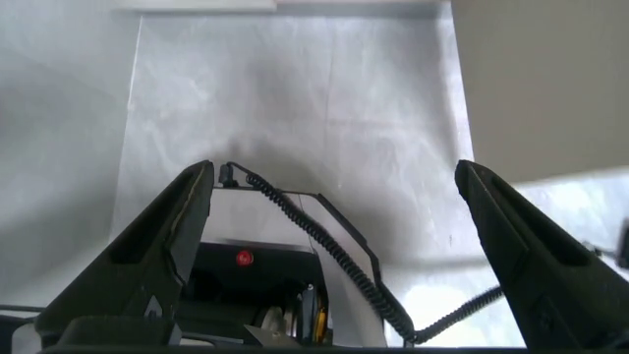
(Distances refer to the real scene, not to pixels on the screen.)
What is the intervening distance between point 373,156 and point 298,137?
0.188 metres

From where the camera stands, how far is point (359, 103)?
765 millimetres

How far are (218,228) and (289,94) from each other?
15.74 inches

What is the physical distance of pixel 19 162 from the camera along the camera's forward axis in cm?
62.7

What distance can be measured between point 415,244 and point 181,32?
0.801m

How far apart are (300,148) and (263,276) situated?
0.347 meters

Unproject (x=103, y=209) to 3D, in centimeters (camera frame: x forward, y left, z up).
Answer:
(83.4, 54.5, -8.9)

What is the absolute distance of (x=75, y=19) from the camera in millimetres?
690

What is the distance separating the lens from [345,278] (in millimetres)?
504

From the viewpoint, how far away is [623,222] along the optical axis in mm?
659

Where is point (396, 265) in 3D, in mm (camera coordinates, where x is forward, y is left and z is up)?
(729, -190, -202)

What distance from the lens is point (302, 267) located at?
0.514 m

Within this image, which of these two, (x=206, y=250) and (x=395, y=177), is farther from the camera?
(x=395, y=177)

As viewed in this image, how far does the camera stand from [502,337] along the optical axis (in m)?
0.686

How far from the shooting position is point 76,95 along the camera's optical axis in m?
0.718

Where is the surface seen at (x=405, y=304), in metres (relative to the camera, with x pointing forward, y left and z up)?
(0.719, -0.208, -0.288)

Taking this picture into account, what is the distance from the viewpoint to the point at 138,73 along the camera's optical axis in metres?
0.868

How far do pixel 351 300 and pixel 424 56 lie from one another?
0.566 metres

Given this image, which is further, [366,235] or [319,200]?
[366,235]

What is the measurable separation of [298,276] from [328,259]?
0.058 meters

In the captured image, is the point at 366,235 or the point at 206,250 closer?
the point at 206,250
